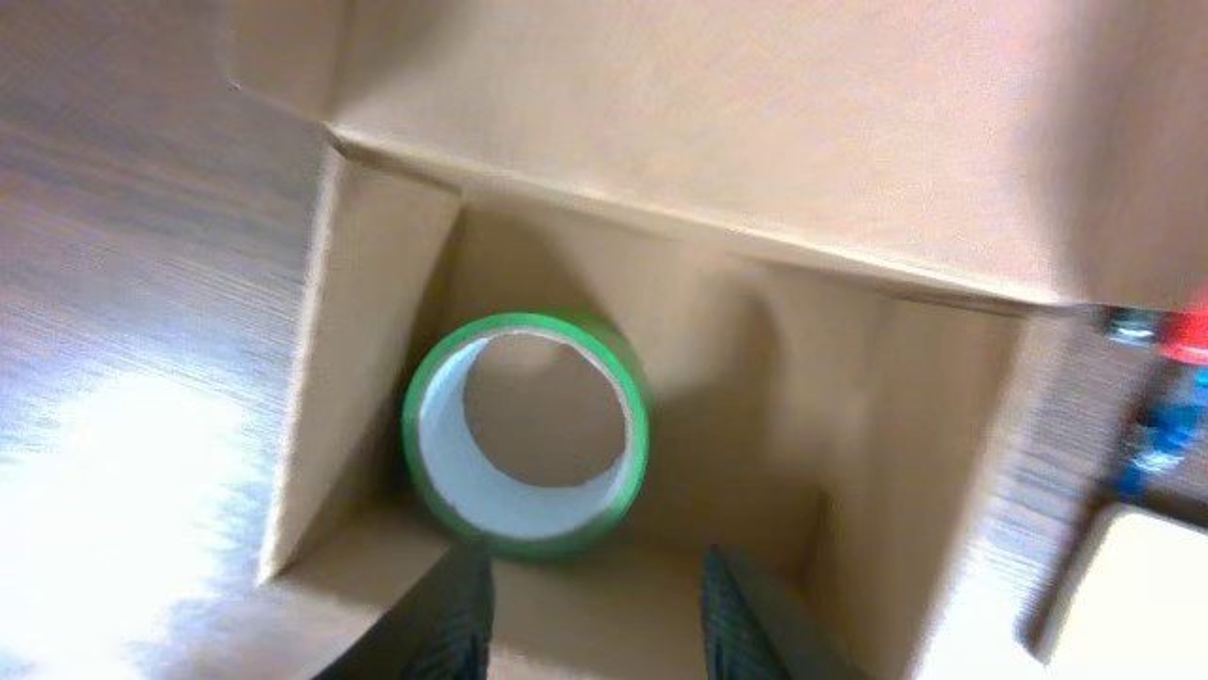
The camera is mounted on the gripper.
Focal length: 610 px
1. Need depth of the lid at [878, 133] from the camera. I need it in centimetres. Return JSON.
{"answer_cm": 15.0}
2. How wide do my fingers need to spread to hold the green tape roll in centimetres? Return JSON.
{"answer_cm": 9.1}
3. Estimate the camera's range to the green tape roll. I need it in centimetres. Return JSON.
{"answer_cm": 24.2}
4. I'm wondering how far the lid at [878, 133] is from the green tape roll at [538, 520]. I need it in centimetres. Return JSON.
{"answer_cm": 17.9}
